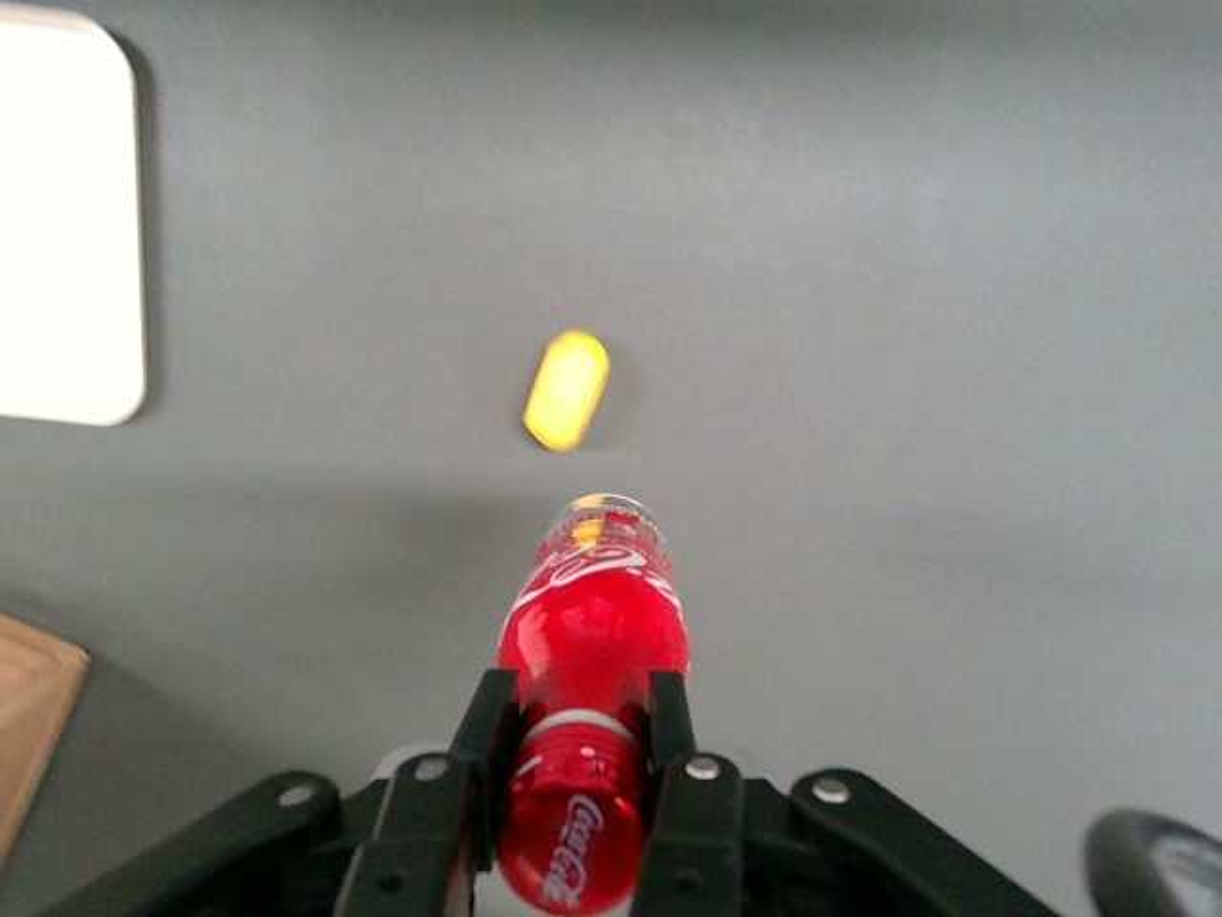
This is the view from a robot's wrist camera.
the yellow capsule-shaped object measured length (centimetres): 8
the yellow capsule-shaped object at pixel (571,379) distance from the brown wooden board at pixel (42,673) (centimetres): 45
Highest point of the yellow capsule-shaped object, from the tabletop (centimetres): 4
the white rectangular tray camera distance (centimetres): 51
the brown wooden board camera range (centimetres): 54
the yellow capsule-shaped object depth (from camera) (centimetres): 50
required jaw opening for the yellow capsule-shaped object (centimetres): 4
